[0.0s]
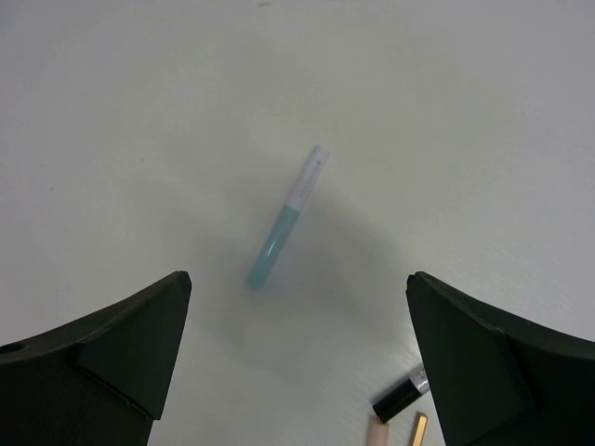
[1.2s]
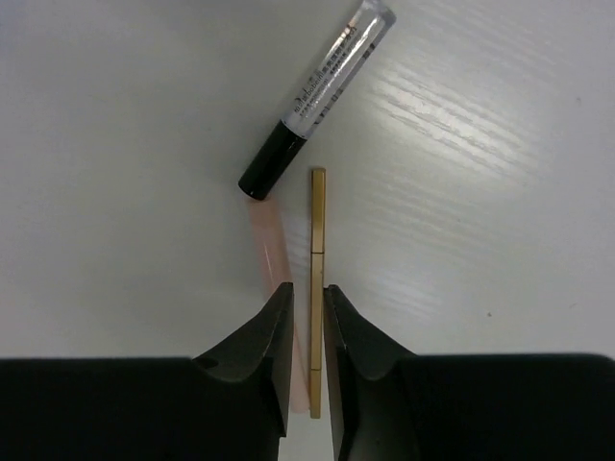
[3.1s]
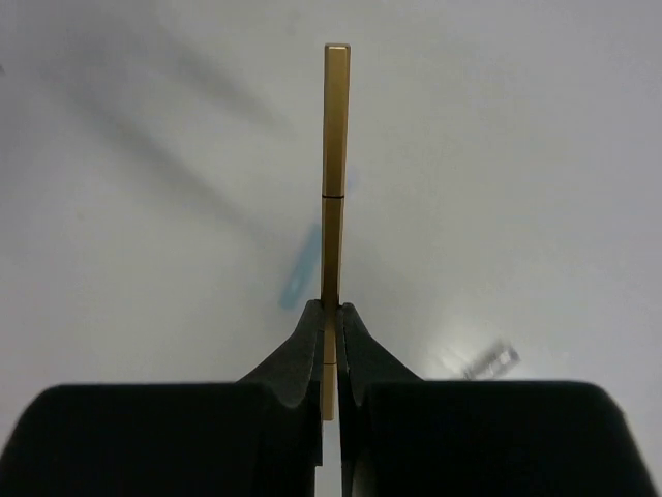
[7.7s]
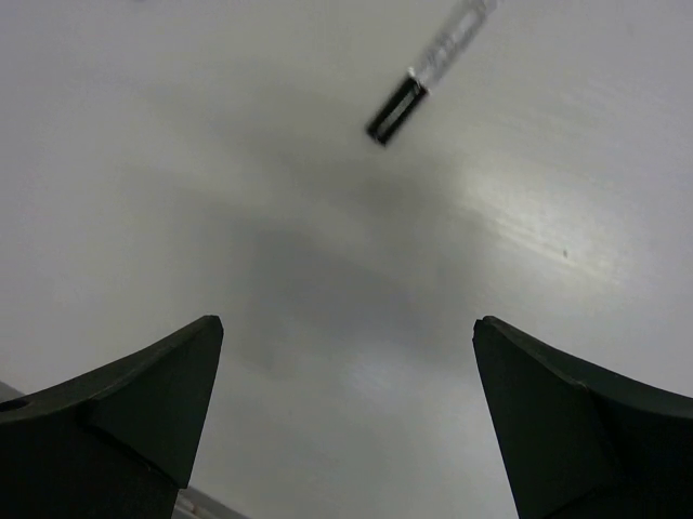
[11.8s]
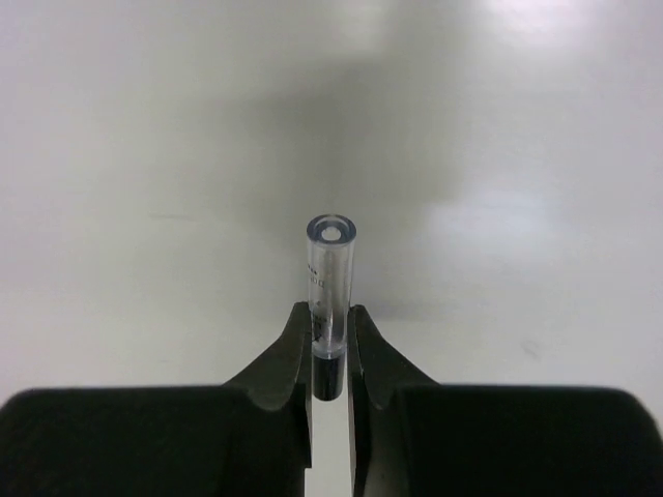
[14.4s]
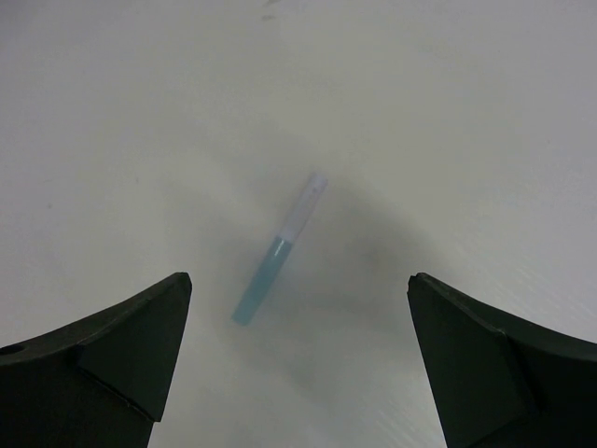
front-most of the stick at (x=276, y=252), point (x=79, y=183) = the stick at (x=276, y=252)
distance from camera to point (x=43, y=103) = 358 mm
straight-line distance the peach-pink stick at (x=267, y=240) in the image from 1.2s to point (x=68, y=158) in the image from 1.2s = 99 mm
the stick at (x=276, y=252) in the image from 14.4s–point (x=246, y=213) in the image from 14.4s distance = 41 mm
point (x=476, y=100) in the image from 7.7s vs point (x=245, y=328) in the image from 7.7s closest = point (x=476, y=100) in the image from 7.7s
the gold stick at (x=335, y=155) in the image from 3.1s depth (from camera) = 116 mm
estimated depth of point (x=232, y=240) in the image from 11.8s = 182 mm
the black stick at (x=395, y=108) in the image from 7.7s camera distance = 216 mm
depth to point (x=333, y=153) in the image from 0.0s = 296 mm
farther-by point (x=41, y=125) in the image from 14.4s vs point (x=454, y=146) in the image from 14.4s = 96 mm
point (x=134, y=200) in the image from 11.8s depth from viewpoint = 180 mm
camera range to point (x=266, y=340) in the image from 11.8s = 211 mm
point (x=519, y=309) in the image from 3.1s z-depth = 290 mm
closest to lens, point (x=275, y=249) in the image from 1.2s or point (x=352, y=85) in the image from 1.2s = point (x=352, y=85) in the image from 1.2s
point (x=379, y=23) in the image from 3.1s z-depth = 355 mm
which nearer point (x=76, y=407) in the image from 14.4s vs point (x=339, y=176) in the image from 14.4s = point (x=76, y=407) in the image from 14.4s
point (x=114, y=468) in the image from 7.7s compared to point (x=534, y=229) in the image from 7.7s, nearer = point (x=114, y=468) in the image from 7.7s
